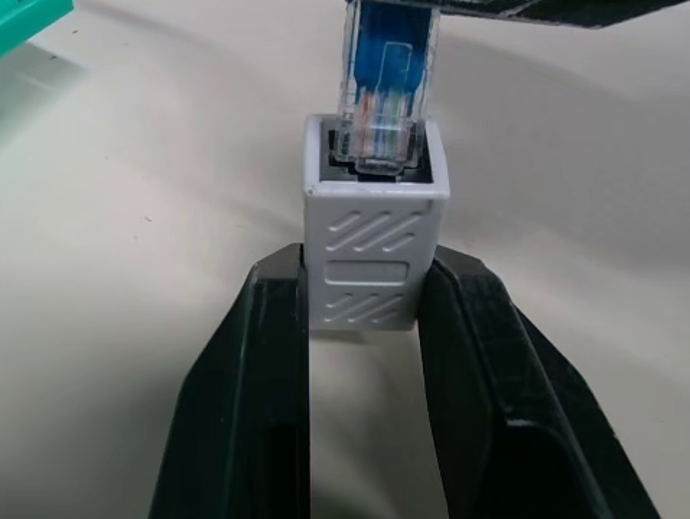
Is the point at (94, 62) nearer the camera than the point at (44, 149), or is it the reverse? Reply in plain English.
The point at (44, 149), by the look of it.
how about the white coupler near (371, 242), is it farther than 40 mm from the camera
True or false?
true
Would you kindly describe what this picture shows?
Black gripper jaws hold a small white coupler above a pale surface, with a clear cable plug at its opening and part of a green object in the top left corner.
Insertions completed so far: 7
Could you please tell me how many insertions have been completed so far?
7 insertions
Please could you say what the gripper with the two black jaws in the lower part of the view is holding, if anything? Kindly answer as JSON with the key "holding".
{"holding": "white coupler"}
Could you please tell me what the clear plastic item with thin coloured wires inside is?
It is a network cable plug, like the kind used for Ethernet.
